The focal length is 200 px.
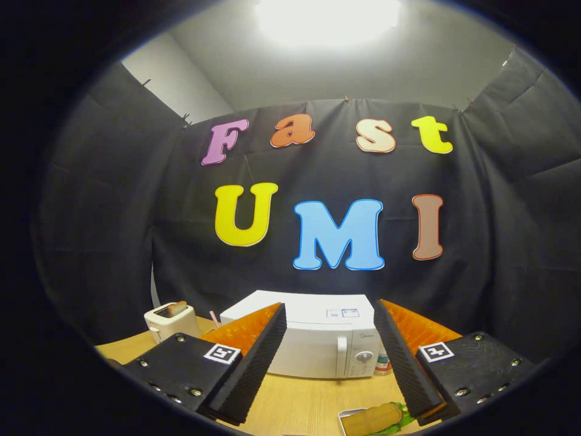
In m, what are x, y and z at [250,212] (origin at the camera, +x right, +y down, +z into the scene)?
(-0.171, -0.026, 0.838)

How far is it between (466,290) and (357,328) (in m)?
0.590

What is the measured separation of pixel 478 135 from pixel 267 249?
1.189m

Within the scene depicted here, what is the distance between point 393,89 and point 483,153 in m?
1.556

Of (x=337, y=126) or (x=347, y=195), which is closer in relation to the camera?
(x=347, y=195)

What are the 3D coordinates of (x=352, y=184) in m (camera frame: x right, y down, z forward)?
(0.240, -0.155, 0.745)

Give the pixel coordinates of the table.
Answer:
(301, 402)

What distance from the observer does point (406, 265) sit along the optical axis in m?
0.626

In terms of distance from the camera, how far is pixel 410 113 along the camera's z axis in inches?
29.86

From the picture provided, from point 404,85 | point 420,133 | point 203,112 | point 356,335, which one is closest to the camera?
point 356,335

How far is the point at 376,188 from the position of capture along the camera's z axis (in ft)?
2.340

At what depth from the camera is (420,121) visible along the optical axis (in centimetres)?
72.5

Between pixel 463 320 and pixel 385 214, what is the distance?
66.3cm

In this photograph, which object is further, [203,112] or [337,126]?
[203,112]

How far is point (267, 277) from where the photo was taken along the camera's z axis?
2.522ft

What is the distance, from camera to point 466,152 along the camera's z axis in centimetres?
60.4

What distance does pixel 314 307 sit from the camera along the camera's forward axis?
1.686 feet

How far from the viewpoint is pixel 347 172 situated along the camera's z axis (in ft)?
2.507
